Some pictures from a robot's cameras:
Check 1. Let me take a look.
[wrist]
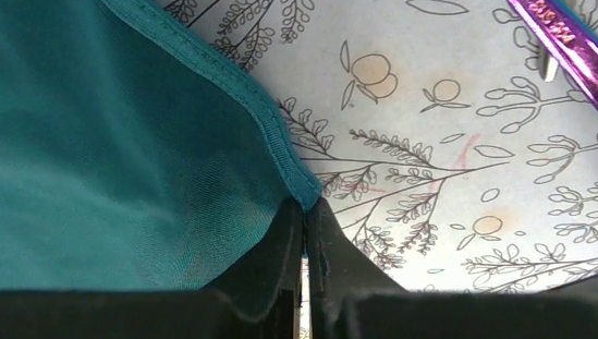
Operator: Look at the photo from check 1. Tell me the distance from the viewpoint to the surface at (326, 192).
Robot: About 14.7cm.
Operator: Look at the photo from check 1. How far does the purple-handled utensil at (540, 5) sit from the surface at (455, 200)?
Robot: About 6.6cm.
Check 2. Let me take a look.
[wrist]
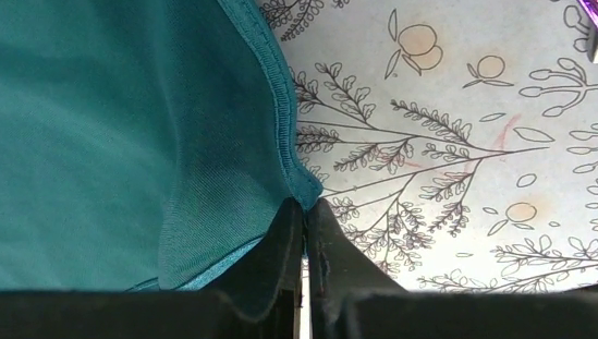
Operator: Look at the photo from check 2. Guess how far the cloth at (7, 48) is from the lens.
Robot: About 15.0cm.
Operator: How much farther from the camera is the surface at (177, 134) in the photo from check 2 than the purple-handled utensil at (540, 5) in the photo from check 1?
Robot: 5.8cm.
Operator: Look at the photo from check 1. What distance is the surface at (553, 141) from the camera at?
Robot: About 12.7cm.
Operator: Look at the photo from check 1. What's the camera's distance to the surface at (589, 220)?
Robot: About 14.6cm.
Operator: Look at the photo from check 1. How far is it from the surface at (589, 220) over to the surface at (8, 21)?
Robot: About 17.6cm.
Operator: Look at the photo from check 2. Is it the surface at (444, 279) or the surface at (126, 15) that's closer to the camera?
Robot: The surface at (126, 15).
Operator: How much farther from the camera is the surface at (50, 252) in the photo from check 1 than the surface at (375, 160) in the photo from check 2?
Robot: 3.6cm.
